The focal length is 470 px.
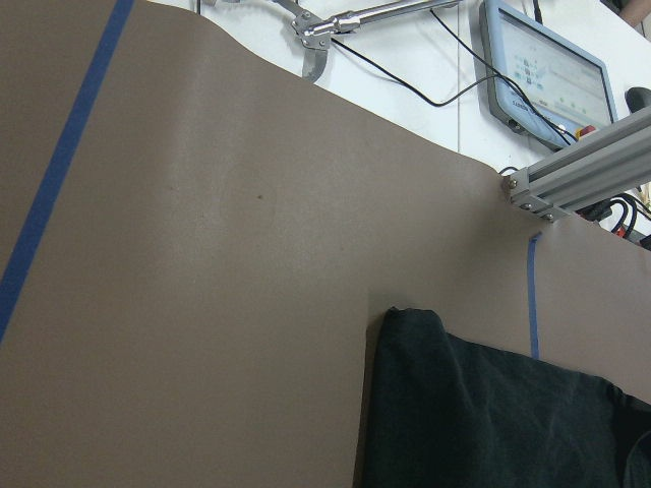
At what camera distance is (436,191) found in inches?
16.60

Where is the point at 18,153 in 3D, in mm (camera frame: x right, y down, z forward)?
(-170, -52, 261)

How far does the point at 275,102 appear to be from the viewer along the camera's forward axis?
36.1 cm

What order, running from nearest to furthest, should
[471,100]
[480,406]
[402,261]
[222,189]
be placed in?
[222,189], [480,406], [402,261], [471,100]

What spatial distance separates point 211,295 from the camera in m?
0.292

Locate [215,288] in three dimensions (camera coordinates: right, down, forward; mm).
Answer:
(-69, 26, 295)

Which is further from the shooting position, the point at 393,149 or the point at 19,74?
the point at 393,149

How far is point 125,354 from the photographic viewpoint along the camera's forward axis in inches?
10.17

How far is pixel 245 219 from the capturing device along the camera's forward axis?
32.0cm

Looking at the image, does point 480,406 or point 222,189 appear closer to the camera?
point 222,189

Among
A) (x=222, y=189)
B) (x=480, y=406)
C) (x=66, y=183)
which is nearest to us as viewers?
(x=66, y=183)

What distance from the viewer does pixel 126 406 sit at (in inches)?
9.89

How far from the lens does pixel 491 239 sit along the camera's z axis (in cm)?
43.9

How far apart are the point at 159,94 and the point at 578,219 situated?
0.448 meters

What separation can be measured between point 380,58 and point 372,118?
0.235 metres

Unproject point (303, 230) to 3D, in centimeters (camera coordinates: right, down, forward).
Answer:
(-1.6, -1.2, 34.0)

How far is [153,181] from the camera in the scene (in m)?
0.295

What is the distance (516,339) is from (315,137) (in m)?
0.247

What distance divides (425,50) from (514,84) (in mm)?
139

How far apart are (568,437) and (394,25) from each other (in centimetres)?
52.9

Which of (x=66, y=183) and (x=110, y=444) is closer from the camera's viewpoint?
(x=110, y=444)

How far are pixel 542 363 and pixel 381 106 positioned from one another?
341 mm

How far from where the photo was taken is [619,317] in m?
0.508
